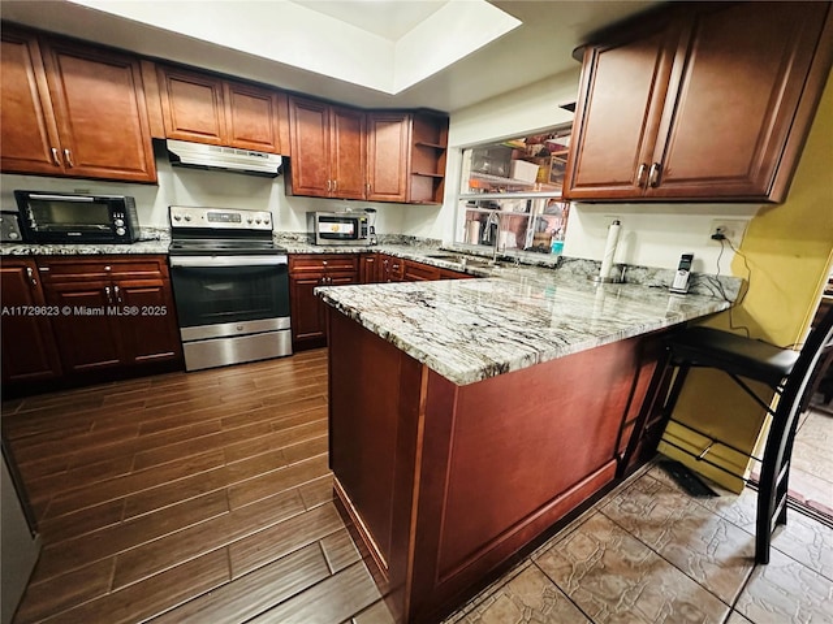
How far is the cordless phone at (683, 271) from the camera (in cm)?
170.7
